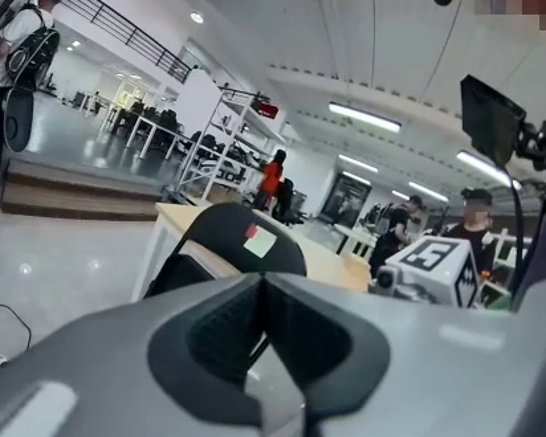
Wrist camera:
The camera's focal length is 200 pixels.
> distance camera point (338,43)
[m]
1.82 meters
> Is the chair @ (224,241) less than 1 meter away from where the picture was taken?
yes
